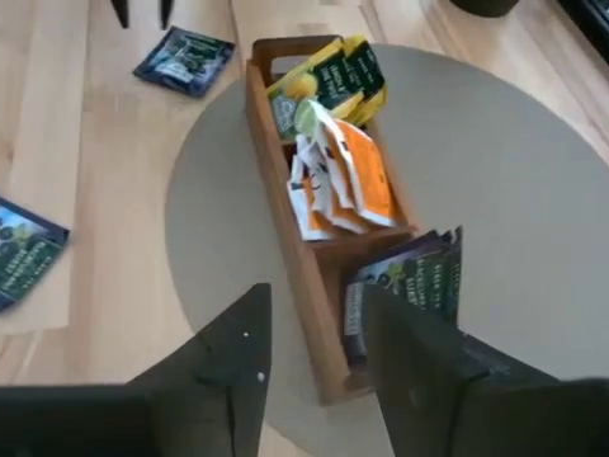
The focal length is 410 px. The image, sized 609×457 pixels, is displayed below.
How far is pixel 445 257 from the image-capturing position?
0.709 ft

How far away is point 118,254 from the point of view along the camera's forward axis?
0.880ft

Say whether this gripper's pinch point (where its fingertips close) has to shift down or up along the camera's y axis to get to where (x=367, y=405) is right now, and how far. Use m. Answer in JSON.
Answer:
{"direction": "down", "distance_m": 0.086}

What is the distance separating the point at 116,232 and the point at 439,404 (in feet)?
0.848

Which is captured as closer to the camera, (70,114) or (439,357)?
(439,357)

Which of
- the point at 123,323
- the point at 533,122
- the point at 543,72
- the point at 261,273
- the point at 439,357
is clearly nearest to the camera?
the point at 439,357

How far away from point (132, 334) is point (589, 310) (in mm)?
313

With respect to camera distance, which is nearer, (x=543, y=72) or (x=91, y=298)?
(x=91, y=298)

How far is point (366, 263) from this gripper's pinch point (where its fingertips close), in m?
0.149

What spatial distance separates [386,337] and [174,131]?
11.17 inches

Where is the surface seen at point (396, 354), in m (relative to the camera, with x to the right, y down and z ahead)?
(0.019, 0.026, 0.084)

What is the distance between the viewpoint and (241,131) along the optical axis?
13.16 inches

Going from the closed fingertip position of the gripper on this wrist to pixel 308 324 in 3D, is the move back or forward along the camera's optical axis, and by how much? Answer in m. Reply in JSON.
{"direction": "forward", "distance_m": 0.135}

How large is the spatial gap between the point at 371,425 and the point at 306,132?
18.4 centimetres

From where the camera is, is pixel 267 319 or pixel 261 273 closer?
pixel 267 319

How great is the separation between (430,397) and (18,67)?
0.408 metres

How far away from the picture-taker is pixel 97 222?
277 millimetres

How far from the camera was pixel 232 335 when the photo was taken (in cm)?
7.2

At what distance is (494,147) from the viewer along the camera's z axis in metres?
0.366

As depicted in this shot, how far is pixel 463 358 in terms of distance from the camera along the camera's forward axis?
6.7cm

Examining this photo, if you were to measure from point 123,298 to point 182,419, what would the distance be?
245 millimetres

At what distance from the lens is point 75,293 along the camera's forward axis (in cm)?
25.1

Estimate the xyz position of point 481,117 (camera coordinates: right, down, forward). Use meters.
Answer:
(0.161, -0.101, 0.383)

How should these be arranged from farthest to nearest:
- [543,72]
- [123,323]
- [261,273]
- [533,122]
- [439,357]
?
[543,72]
[533,122]
[261,273]
[123,323]
[439,357]

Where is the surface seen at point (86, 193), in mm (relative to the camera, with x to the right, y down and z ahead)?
(-156, -25, 287)

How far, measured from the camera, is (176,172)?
1.006ft

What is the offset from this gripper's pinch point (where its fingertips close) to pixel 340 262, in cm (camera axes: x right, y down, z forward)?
(1.8, 0.2, 15.5)
